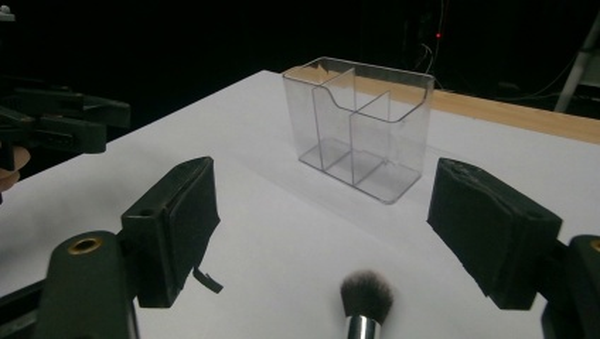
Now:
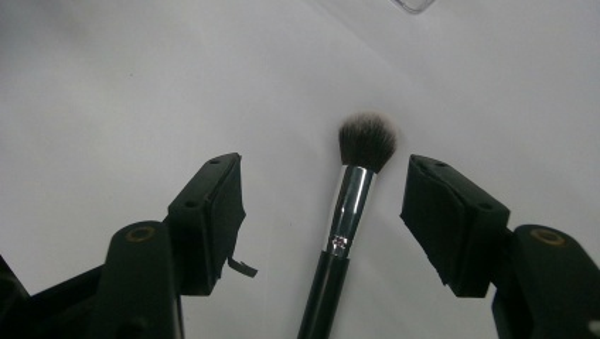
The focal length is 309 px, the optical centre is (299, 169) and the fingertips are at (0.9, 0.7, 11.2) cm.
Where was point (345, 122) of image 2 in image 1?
[344, 279]
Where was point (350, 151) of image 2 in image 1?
[351, 303]
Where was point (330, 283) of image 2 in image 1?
out of view
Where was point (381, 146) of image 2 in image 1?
[377, 293]
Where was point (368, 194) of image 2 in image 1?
out of view
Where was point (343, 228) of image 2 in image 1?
out of view
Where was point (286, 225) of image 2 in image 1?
out of view
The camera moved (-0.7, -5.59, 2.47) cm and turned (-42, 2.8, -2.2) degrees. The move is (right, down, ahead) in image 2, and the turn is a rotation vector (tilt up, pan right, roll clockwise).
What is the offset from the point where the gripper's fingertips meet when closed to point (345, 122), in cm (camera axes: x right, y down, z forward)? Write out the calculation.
Match in image 1: (344, 279)
Lens distortion: small
Without the rotation = (344, 279) rotated by (42, -2.8, 2.2) degrees = (329, 43)
Parallax in y = 43 - 122 = -79 px
Pixels from centre = 43 - 169 = -126 px
Depth = (focal length * move down - pixels from centre * move ahead) / parallax = (309 * (-5.59) - (-126) * 2.47) / (-79) = (-1727.31 - (-311.22)) / (-79) = -1416.09 / (-79) = 17.9 cm
Right of the camera = (x - centre x) * depth / focal length = (345 - 299) * 17.9 / 309 = 2.7 cm
Down from the camera = (y - centre y) * depth / focal length = (122 - 169) * 17.9 / 309 = -2.7 cm
From the fingertips = (right, down, depth) - fingertips = (2.7, -2.7, 17.9) - (0.9, 0.7, 11.2) = (1.8, -3.4, 6.7) cm
Between the fingers? no
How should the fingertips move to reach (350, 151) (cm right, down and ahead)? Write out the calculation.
Match in image 1: (351, 303)
Lens distortion: small
Without the rotation = (351, 303) rotated by (42, -2.8, 2.2) degrees = (333, 67)
Parallax in y = 67 - 151 = -84 px
Pixels from centre = 67 - 169 = -102 px
Depth = (focal length * move down - pixels from centre * move ahead) / parallax = (309 * (-5.59) - (-102) * 2.47) / (-84) = (-1727.31 - (-251.94)) / (-84) = -1475.37 / (-84) = 17.6 cm
Right of the camera = (x - centre x) * depth / focal length = (350 - 299) * 17.6 / 309 = 2.9 cm
Down from the camera = (y - centre y) * depth / focal length = (151 - 169) * 17.6 / 309 = -1.0 cm
From the fingertips = (right, down, depth) - fingertips = (2.9, -1.0, 17.6) - (0.9, 0.7, 11.2) = (2.0, -1.7, 6.4) cm
Between the fingers? no
